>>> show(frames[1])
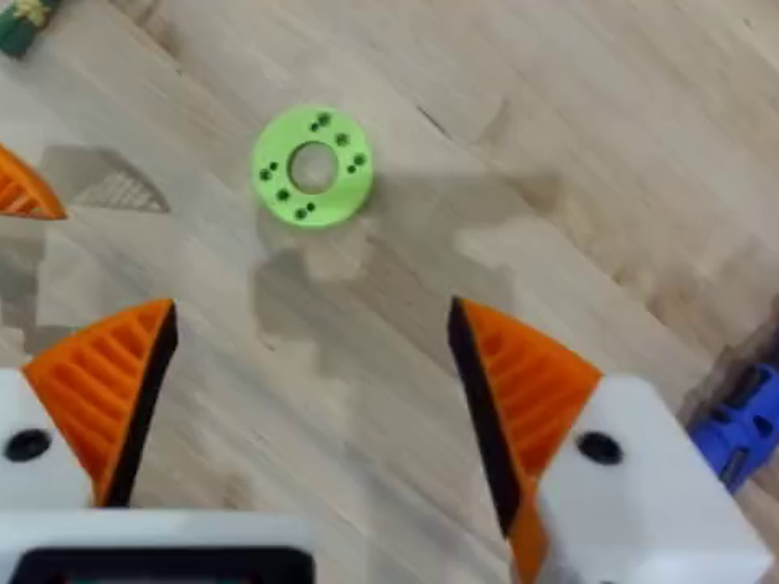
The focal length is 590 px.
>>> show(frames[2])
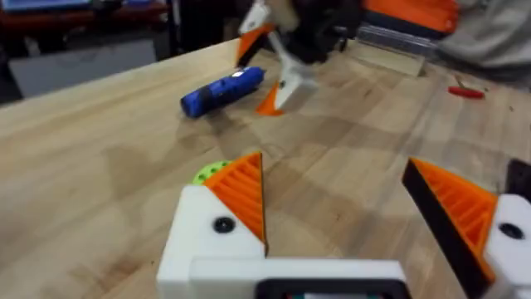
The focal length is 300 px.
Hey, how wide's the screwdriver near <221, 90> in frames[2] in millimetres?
about 46 mm
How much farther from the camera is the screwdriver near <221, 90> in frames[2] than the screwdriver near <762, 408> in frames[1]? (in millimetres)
116 mm
